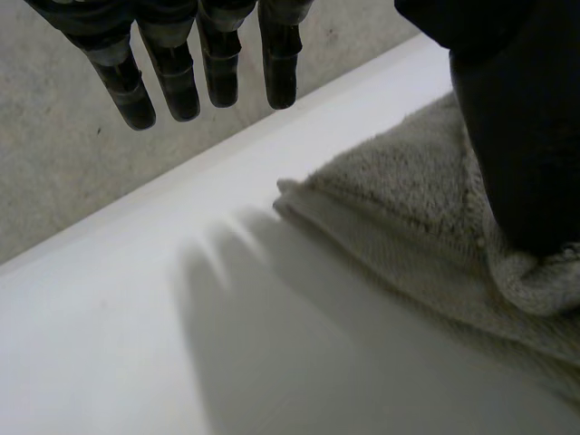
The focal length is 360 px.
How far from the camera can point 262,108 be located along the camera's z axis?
61.3 cm

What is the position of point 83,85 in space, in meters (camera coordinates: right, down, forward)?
(-0.293, -0.191, 0.499)

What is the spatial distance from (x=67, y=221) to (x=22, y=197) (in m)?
0.065

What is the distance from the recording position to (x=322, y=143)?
1.120 feet

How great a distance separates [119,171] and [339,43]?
0.439m

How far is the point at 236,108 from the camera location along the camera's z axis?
1.949 ft

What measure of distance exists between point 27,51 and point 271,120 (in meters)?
0.338

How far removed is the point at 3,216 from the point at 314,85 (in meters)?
0.526

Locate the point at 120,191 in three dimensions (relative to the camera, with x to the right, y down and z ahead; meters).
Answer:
(-0.265, -0.045, 0.552)

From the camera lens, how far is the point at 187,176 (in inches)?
18.35

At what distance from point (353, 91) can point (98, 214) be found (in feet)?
1.307

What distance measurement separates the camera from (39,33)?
1.527 ft

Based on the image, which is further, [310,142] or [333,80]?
[333,80]

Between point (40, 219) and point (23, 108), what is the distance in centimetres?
15.6

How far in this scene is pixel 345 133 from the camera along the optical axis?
13.28 inches

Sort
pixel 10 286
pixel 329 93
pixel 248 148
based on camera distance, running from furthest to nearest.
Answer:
pixel 329 93 > pixel 248 148 > pixel 10 286

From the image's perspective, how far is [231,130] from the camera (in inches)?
23.63

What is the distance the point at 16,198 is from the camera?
50.0 centimetres

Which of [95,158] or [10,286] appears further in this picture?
[95,158]

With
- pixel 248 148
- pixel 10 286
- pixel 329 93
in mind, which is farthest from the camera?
pixel 329 93

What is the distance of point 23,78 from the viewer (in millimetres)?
470

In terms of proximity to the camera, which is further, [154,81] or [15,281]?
[154,81]

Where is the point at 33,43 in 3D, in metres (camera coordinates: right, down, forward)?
(-0.339, -0.234, 0.465)
